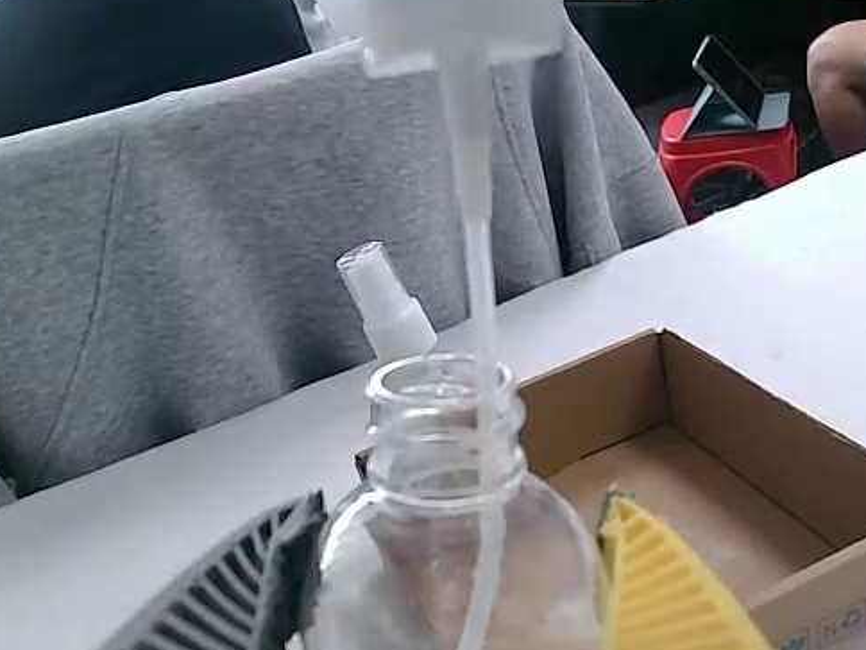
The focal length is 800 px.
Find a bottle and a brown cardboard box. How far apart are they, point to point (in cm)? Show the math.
Bottle: at (403, 557), depth ≈ 13.1 cm
Brown cardboard box: at (822, 536), depth ≈ 30.3 cm
Difference across the image ≈ 16.0 cm
Depth difference = 30.3 - 13.1 = 17.2 cm
Straight-line distance = √(difference across the image² + depth difference²) = √(16.0² + 17.2²) = 23.5 cm
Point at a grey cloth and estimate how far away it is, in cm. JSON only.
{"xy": [67, 298], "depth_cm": 43.9}
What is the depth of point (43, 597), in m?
0.39
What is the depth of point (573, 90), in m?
0.51
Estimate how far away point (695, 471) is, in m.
0.35
